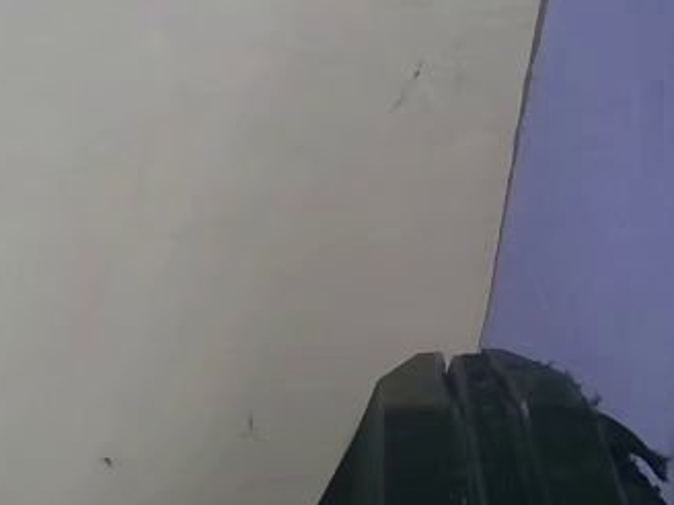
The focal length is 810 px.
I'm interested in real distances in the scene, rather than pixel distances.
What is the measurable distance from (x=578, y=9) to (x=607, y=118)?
0.024 metres

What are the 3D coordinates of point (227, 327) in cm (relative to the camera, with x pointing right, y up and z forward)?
(-1.4, -1.0, 10.9)

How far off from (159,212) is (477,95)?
51mm

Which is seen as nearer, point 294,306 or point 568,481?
point 568,481

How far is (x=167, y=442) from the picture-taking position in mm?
100

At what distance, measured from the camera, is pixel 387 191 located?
11.8cm

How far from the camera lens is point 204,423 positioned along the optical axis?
101 mm

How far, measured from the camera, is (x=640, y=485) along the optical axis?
65 millimetres

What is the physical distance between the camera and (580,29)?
12.4 centimetres

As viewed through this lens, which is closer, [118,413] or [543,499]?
[543,499]

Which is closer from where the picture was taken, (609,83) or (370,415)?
(370,415)

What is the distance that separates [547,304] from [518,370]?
0.086 feet

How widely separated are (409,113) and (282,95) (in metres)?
0.021

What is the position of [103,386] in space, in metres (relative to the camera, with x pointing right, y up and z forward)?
(-0.030, -0.018, 0.107)

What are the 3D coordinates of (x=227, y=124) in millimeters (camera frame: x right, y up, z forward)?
(-17, 20, 131)

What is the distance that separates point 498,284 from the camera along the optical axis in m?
0.104

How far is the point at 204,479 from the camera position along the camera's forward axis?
0.318 ft

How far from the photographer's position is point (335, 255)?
0.113 metres

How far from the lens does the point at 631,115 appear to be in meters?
0.112

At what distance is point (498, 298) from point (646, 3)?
2.16 inches
